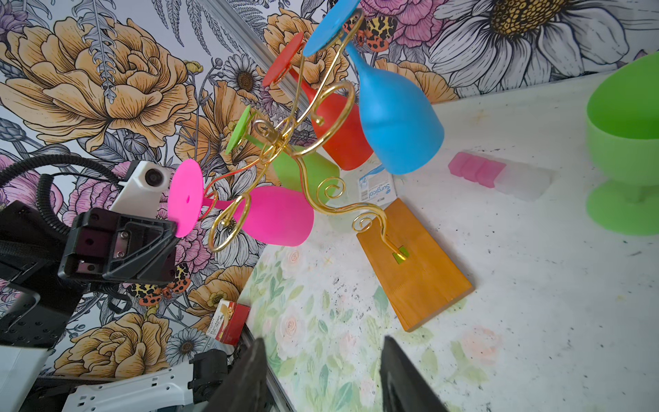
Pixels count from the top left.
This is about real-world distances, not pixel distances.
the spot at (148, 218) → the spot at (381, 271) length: 0.37 m
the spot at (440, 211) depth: 0.43 m
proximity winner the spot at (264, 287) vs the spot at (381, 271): the spot at (381, 271)
